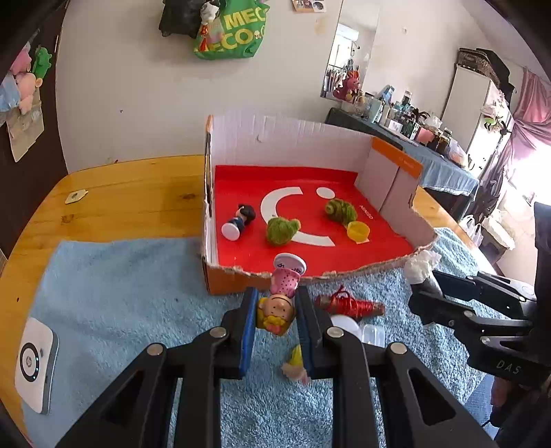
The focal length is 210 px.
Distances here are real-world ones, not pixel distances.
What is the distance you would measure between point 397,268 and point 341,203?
0.12 metres

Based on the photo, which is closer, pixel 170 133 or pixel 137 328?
pixel 137 328

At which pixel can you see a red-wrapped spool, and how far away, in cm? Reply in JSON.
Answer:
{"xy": [351, 305], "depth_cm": 17.9}

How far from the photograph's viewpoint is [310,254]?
232 millimetres

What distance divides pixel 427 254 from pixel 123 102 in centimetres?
143.8

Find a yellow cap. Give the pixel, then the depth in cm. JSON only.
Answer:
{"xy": [358, 230], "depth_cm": 26.4}

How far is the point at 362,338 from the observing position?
165 mm

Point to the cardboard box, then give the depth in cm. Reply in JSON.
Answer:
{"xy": [310, 138], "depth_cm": 31.0}

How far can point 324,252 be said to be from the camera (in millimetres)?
237

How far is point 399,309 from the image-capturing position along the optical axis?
0.20 metres

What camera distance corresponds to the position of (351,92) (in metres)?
1.05

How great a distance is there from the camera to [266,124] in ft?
0.92

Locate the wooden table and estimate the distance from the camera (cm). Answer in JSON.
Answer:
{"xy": [138, 193], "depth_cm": 28.2}

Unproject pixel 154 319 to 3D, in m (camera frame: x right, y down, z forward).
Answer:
(-0.105, 0.070, 0.151)

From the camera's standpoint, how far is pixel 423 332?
0.578 ft

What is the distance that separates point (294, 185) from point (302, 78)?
1.12 m

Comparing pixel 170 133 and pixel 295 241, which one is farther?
pixel 170 133

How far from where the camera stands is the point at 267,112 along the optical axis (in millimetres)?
1127

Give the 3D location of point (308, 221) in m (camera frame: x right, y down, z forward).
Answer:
(0.043, -0.023, 0.279)

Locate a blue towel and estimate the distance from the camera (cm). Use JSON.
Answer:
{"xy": [138, 293], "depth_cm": 16.4}

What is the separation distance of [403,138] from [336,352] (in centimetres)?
123.3

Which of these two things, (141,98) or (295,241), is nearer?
(295,241)
